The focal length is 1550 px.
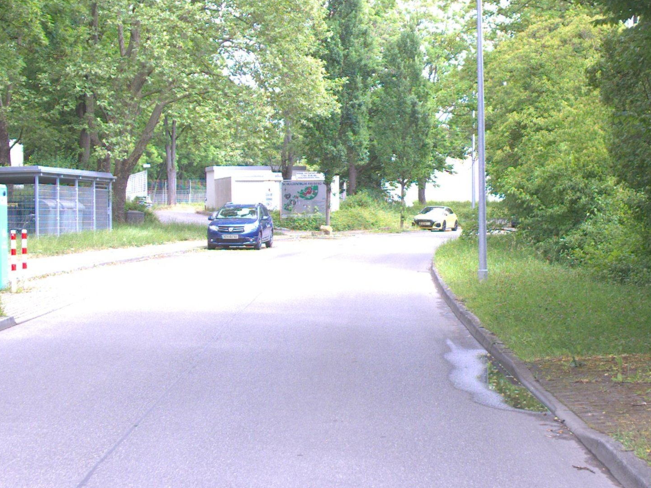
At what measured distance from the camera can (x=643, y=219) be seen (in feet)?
86.7

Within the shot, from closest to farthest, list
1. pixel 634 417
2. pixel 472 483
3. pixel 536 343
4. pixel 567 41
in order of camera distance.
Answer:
1. pixel 472 483
2. pixel 634 417
3. pixel 536 343
4. pixel 567 41

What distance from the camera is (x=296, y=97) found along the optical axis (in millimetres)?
64722

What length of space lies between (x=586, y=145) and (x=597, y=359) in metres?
18.6

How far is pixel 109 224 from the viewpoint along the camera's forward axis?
5604 cm

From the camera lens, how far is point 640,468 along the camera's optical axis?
854 cm

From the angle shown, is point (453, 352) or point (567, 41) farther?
point (567, 41)

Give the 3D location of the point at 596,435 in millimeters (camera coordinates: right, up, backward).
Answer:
(1799, -1264, -10266)

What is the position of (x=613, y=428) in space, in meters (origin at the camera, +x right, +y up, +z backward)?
(1.96, -1.25, -10.53)

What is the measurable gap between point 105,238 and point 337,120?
22022 millimetres

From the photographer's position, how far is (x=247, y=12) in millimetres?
61283

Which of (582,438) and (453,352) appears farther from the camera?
(453,352)

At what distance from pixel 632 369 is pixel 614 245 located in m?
15.5

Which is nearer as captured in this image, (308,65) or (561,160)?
(561,160)

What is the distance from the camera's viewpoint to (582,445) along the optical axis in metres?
10.1

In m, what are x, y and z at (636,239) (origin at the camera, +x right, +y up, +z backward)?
(5.66, 0.07, -28.12)

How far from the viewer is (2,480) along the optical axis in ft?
28.7

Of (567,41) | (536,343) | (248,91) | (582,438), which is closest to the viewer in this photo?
(582,438)

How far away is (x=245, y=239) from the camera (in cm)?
4996

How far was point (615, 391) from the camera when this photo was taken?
12.6 m

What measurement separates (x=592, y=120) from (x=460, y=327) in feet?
43.2

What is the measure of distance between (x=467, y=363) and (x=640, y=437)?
568cm

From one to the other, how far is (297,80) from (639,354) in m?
46.0
